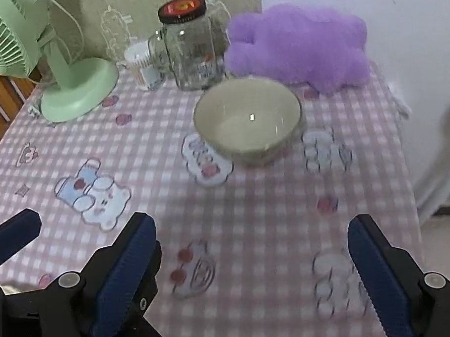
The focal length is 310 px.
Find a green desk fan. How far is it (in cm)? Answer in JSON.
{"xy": [1, 25], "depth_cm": 28.2}
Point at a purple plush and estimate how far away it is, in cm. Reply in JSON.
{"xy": [290, 45], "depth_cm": 43.4}
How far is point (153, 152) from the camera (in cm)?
41.9
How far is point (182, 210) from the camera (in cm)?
35.7
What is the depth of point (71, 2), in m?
0.484
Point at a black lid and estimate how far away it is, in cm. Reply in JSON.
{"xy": [183, 9], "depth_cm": 40.2}
